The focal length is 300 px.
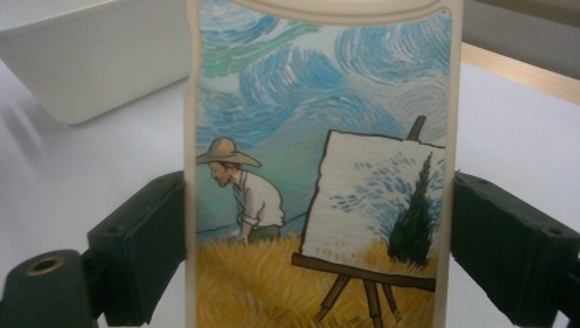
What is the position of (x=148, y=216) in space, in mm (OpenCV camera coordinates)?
(-29, 11, 61)

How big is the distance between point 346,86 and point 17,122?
0.348 meters

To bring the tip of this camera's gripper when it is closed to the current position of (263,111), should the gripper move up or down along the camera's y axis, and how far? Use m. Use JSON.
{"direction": "up", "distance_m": 0.019}

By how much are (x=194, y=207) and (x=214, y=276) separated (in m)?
0.019

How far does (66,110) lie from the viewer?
10.36 inches

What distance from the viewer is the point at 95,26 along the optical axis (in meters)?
0.239

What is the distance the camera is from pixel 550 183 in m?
0.231

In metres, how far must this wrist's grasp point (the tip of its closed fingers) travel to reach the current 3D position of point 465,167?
0.189

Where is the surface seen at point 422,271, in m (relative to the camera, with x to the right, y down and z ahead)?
(0.035, 0.028, 0.077)

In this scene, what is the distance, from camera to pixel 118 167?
24.6 centimetres

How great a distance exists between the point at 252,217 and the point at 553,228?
6.6cm

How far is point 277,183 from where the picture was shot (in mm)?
76

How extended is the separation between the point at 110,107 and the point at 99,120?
0.055 ft

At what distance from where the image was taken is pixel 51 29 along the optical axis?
0.222 metres

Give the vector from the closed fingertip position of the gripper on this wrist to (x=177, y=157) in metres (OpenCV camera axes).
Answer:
(-0.104, -0.012, 0.140)

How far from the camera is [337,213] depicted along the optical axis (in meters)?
0.075

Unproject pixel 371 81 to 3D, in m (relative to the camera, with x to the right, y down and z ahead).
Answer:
(0.020, -0.020, 0.073)

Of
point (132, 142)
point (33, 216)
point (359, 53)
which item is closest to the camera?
point (359, 53)

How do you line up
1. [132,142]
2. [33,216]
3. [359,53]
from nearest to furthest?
[359,53] → [33,216] → [132,142]

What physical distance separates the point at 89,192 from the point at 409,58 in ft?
0.811

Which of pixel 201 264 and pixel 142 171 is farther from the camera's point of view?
pixel 142 171

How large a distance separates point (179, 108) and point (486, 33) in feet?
7.188

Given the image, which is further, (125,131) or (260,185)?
(125,131)

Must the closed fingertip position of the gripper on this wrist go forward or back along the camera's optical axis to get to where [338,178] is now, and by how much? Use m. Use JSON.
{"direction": "back", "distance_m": 0.038}

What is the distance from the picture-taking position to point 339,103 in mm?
73

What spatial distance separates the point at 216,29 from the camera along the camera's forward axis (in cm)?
7.2

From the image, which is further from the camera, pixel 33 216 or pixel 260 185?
pixel 33 216
